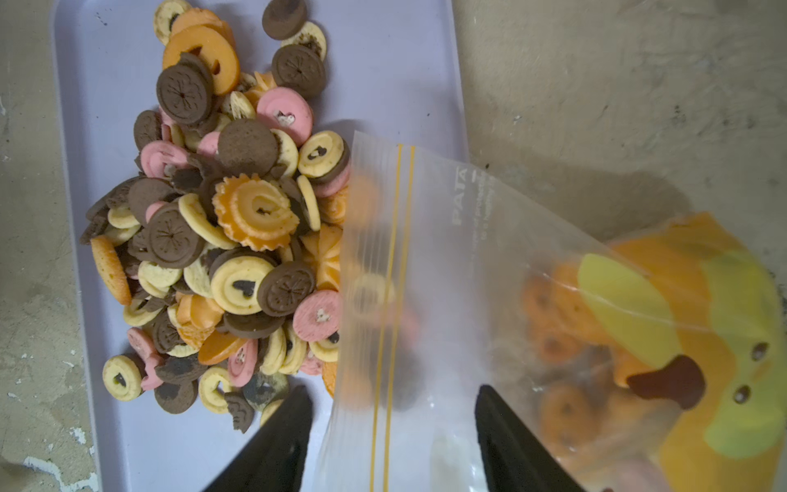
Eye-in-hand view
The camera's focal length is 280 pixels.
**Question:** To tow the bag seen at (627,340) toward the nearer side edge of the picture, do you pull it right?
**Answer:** Yes

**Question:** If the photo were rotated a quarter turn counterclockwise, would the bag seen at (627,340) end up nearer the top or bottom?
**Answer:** Top

